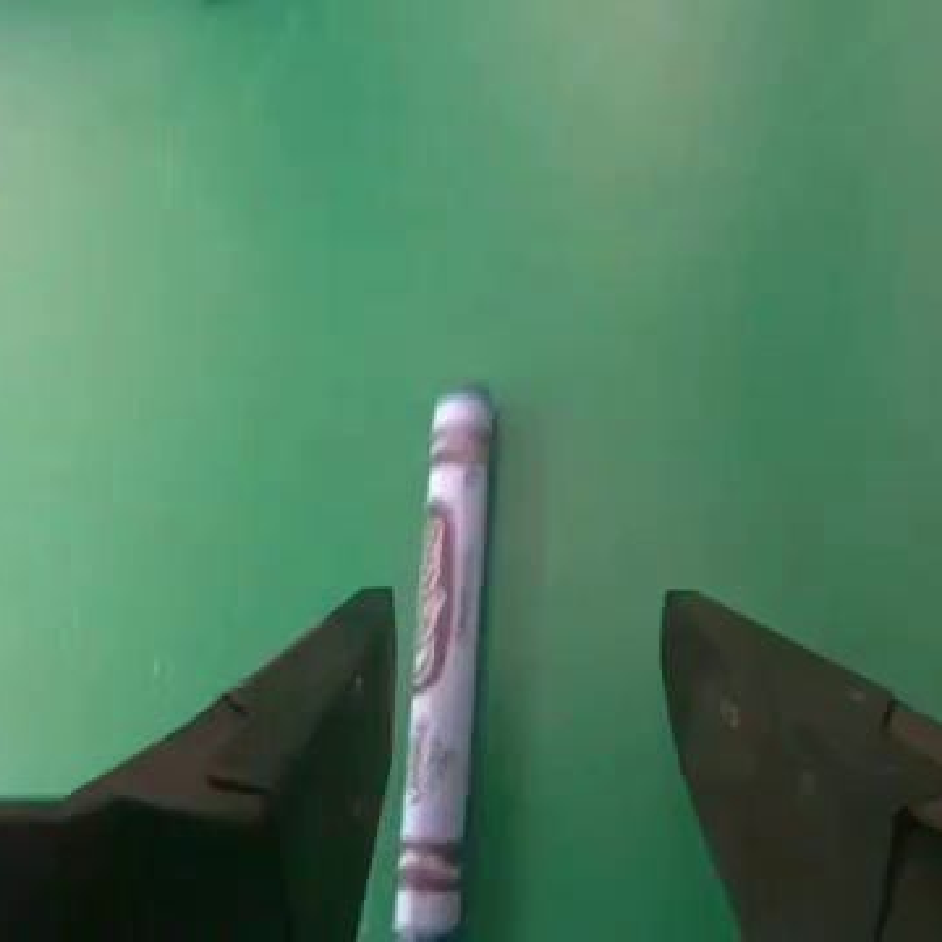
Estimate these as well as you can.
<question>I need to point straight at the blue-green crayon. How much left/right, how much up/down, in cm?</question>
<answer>left: 1.2 cm, down: 0.9 cm</answer>
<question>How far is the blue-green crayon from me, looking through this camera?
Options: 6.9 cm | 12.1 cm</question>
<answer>12.1 cm</answer>
